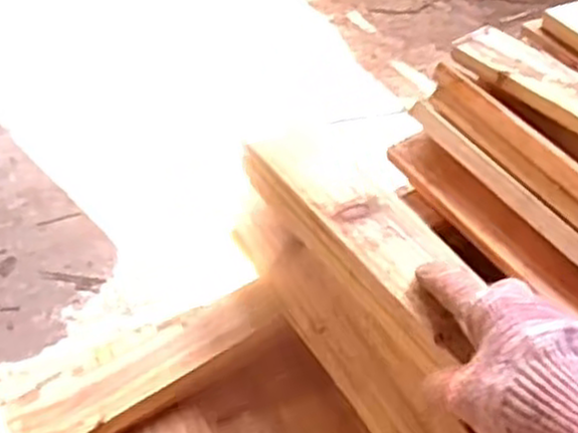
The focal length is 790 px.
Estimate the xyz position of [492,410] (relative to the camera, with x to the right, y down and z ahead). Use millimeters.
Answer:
(103, 99, 388)

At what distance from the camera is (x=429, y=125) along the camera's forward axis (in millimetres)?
734

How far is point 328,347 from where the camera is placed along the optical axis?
0.587 metres

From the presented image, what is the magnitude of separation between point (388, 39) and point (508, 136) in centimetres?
200.3

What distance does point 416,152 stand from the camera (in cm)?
75.3

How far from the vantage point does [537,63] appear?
0.719 m

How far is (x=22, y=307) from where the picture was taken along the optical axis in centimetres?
195.5

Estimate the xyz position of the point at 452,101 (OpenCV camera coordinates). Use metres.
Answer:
(0.153, -0.107, 0.723)

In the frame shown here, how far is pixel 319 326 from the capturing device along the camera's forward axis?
60.1 cm

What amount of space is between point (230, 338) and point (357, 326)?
0.128m

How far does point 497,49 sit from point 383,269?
328mm

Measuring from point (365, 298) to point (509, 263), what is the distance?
0.169m

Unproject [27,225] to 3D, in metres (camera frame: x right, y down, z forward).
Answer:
(-0.630, 0.025, 2.129)

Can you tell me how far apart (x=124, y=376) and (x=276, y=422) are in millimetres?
125

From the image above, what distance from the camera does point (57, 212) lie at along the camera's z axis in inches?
84.38

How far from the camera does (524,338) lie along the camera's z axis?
39.4cm

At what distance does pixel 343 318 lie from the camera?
593mm

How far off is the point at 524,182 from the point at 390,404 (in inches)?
9.27
